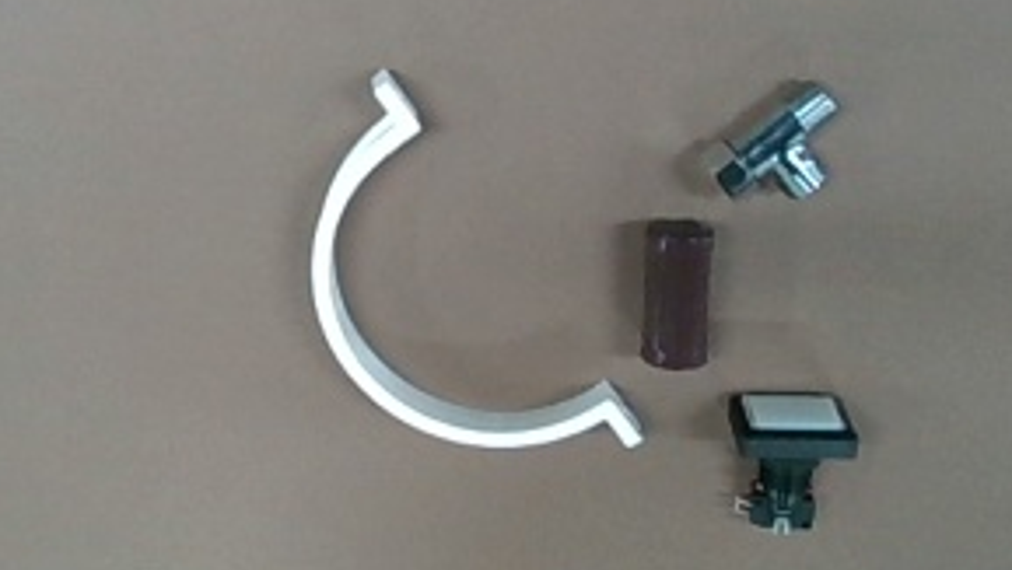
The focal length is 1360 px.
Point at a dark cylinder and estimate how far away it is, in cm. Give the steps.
Position in the image: (681, 243)
Endpoints: (674, 369), (679, 222)
Span in the image = √((679 - 674)² + (369 - 222)²) = 147 px
Actual span ≈ 6.5 cm
Distance from the camera = focal length · actual span / span in the image = 1360 · 6.5 / 147 = 60.1 cm
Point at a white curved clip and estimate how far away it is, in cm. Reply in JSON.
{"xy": [502, 431], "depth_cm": 61.0}
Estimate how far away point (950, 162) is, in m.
0.585
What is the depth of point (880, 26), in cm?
57.3
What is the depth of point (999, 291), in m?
0.597
